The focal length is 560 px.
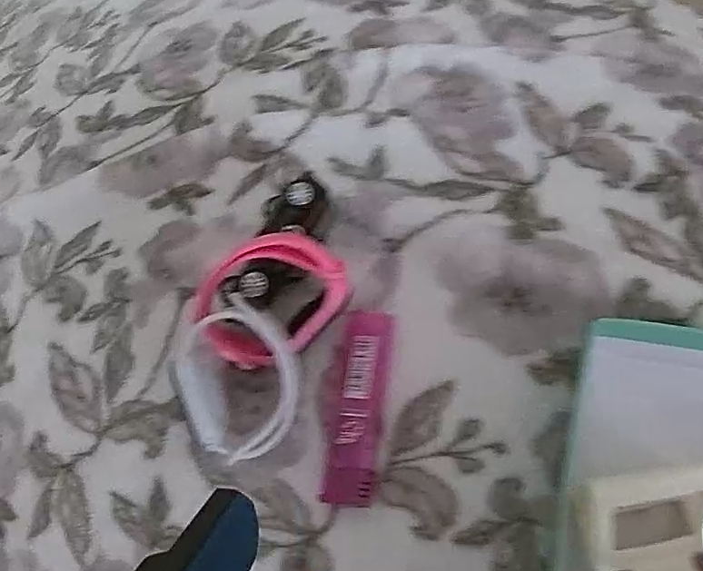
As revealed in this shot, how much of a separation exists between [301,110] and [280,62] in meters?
0.05

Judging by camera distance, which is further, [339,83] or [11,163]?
[11,163]

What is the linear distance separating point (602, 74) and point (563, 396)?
0.20 m

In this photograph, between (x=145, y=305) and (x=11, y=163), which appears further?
(x=11, y=163)

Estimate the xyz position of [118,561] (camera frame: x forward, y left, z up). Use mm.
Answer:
(210, 109, -115)

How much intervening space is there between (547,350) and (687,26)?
0.27 m

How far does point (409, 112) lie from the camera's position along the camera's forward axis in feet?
0.95

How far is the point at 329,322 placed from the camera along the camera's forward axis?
23.8 cm

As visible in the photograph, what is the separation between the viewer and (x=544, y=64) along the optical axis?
291mm

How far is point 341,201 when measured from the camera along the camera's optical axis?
265 millimetres

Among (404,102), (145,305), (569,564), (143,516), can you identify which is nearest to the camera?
(569,564)

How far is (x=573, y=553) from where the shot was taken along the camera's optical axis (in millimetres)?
179

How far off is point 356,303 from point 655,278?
0.13 m

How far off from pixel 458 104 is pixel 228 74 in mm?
151

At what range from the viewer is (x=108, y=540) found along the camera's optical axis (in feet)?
0.70

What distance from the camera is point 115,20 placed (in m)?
0.41

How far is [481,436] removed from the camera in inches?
8.24

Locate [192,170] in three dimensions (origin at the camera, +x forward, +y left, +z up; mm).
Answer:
(297, 90, 64)

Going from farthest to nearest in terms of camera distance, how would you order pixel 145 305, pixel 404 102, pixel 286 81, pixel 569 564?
pixel 286 81
pixel 404 102
pixel 145 305
pixel 569 564

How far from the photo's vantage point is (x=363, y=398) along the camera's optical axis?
21.5cm

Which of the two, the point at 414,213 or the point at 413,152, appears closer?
the point at 414,213

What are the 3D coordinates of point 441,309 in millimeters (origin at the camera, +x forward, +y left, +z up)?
(237, -39, -10)

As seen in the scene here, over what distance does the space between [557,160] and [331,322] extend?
0.14 metres
